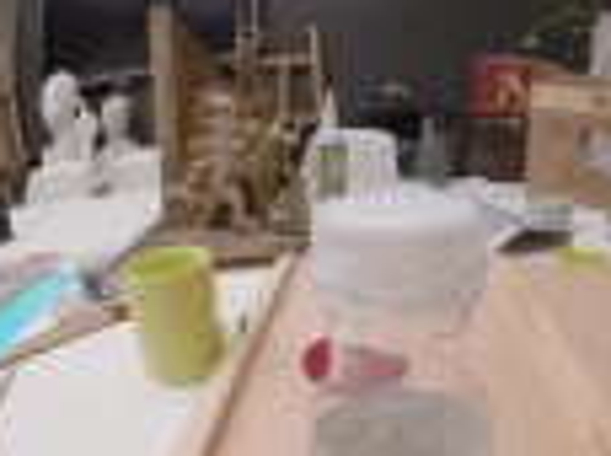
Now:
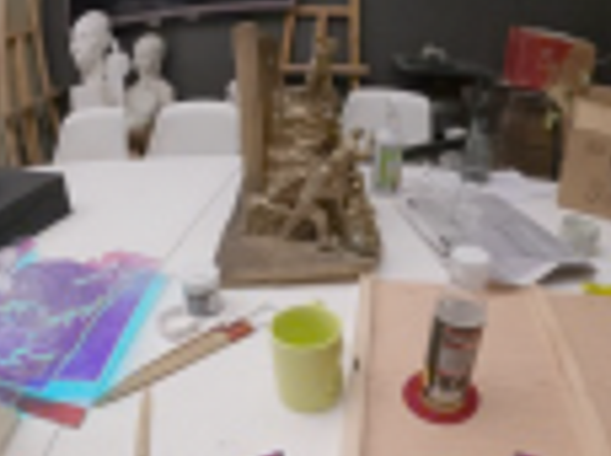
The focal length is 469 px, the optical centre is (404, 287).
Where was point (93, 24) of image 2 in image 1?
[62, 83]
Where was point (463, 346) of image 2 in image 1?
hidden
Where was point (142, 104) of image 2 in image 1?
[109, 164]
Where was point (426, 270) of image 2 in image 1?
hidden
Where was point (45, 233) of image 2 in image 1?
out of view
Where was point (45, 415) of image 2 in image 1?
out of view
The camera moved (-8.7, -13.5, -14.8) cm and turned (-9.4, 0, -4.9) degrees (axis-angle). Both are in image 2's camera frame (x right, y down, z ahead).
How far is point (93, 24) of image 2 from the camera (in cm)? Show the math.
Same point in image 1: (62, 83)
Lens distortion: too large to triangulate
Depth by eye ≈ 177.0 cm
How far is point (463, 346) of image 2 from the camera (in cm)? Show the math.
Same point in image 1: hidden, so can't triangulate
Depth by eye ≈ 47.1 cm
